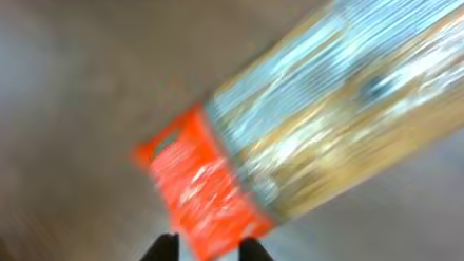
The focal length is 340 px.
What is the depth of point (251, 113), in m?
0.21
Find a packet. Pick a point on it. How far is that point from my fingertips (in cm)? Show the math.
Where the fingertips would meet: pixel (210, 253), depth ≈ 9.5 cm
Packet: pixel (352, 107), depth ≈ 18.4 cm
Forward = object depth - fingertip depth = 18.4 - 9.5 = 8.9 cm
Right of the fingertips ≈ 7.7 cm
Down from the fingertips ≈ -4.6 cm
Total distance = √(forward² + right² + down²) = √(8.9² + 7.7² + (-4.6)²) = 12.6 cm
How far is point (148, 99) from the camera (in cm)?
23.7
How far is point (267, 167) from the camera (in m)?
0.20
